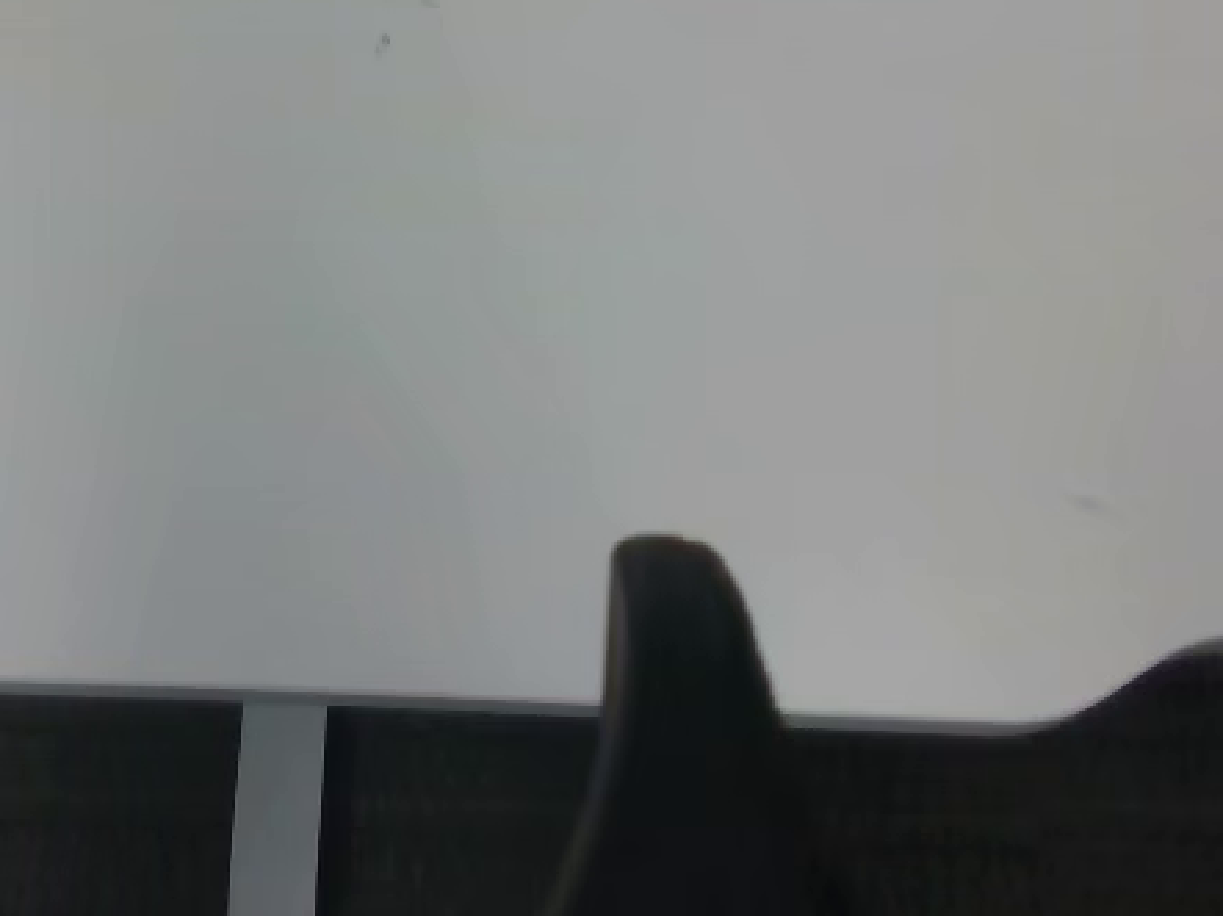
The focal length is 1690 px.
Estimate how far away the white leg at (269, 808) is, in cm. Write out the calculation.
Actual span ≈ 6.6 cm
Edges: (237, 807), (320, 812)
Span in pixels = √((320 - 237)² + (812 - 807)²) = 83 px
Depth = focal length · actual span / span in pixels = 1690 · 6.6 / 83 = 134.4 cm
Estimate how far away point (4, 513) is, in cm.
49.3
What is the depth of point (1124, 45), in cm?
53.7
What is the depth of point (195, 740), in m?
1.373
